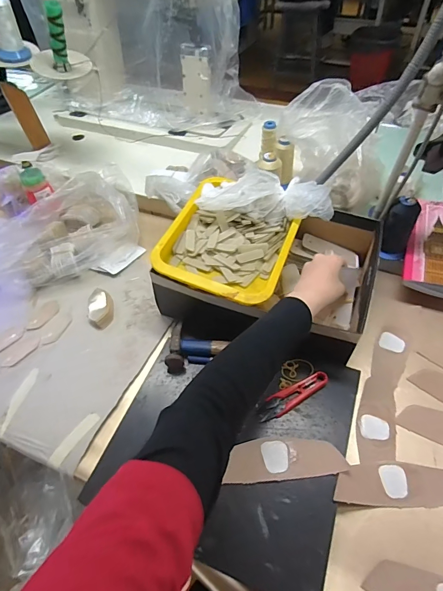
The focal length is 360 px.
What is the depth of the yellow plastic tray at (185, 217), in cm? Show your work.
Endpoints: (162, 235), (277, 284)
Real size ≈ 20.8 cm
Size in the image = √((277 − 162)² + (284 − 235)²) = 125 px
Depth = focal length × real size ÷ size in the image = 360 × 20.8 ÷ 125 = 59.9 cm
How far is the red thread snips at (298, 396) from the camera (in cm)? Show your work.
Endpoints: (260, 416), (328, 376)
Real size ≈ 11.2 cm
Size in the image = √((328 − 260)² + (416 − 376)²) = 79 px
Depth = focal length × real size ÷ size in the image = 360 × 11.2 ÷ 79 = 51.0 cm
